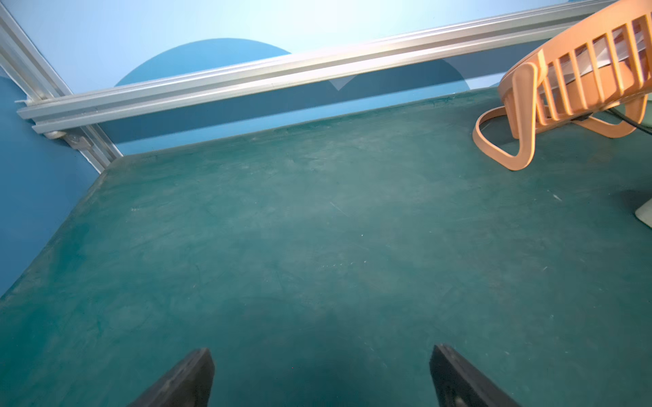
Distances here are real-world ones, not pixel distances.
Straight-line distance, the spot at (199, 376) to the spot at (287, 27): 38.8 cm.
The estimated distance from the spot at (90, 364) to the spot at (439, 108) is 44.5 cm.
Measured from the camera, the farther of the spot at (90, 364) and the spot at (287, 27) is the spot at (287, 27).
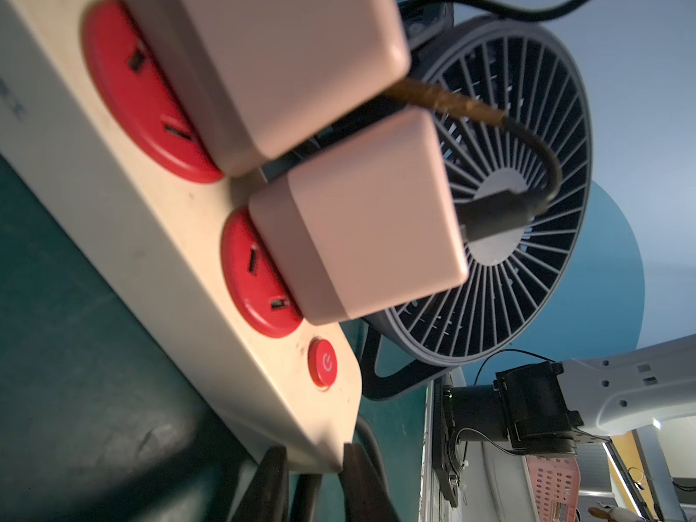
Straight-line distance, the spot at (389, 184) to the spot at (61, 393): 7.8 cm.
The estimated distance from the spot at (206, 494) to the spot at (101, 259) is 6.6 cm.
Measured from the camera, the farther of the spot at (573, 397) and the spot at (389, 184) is the spot at (573, 397).
